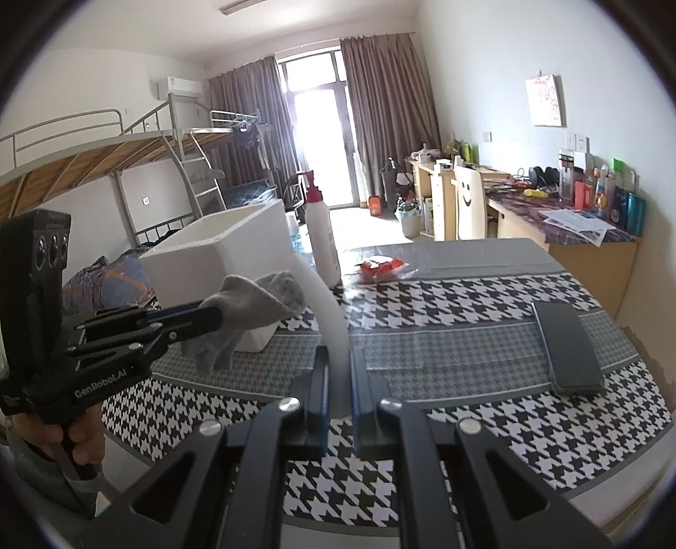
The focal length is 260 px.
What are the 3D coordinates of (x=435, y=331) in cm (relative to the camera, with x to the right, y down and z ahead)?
(12.2, 5.5, 30.6)

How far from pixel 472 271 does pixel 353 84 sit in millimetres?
3659

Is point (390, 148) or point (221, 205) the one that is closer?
point (221, 205)

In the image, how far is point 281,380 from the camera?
28.0cm

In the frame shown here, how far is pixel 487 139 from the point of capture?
64.39 inches

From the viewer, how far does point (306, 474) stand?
178 millimetres

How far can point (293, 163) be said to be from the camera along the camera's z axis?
3.429 meters

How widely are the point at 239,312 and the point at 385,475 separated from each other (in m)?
0.172

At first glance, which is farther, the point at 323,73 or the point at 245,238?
the point at 323,73

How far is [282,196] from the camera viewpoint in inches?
136.92

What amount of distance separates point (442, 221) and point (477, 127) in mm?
1068

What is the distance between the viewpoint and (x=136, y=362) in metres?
0.097

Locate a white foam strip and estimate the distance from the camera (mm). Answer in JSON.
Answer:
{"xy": [328, 304], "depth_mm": 123}

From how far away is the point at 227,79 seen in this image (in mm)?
2770

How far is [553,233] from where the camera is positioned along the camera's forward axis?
50.2 centimetres

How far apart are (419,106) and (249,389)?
12.654 feet

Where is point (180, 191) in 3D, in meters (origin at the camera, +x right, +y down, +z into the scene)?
(-2.046, -1.243, 2.738)

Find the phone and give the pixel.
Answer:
(568, 349)

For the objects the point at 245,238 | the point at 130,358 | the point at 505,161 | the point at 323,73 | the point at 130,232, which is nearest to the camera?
the point at 130,358
